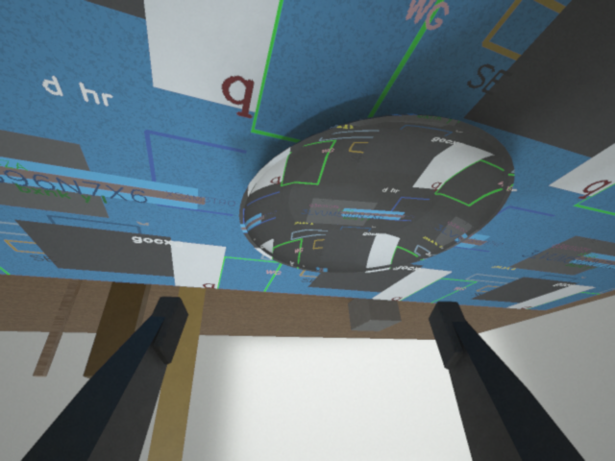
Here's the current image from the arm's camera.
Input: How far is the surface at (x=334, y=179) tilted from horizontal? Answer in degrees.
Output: 0 degrees.
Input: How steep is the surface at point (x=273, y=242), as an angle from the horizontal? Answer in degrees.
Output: 35 degrees.
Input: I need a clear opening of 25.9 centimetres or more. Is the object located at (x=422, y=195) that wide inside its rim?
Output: No.
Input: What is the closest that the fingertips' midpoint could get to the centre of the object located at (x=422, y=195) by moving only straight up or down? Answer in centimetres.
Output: 5.3 centimetres.
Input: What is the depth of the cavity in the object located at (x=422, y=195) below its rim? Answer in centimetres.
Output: 1.5 centimetres.
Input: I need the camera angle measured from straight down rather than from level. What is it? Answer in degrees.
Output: 59 degrees.
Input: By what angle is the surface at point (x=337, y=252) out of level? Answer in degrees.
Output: 27 degrees.
